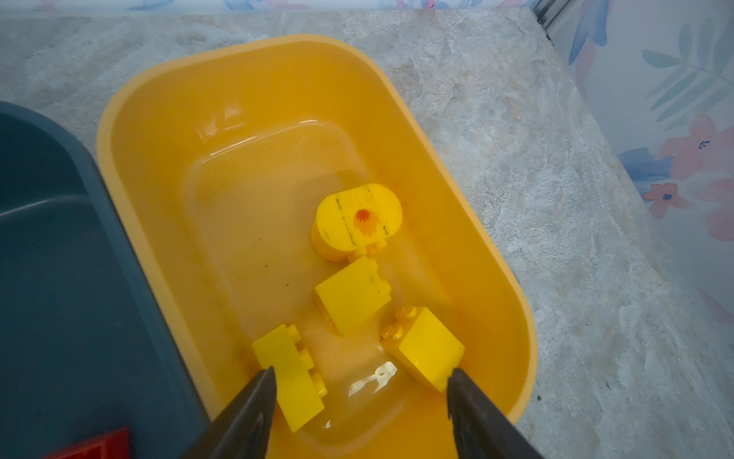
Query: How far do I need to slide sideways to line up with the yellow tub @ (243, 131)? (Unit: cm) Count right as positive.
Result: -8.6
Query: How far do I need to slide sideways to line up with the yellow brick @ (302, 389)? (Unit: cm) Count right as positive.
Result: -3.1
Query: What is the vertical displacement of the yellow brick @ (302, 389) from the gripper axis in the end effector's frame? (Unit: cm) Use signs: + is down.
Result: +4.3
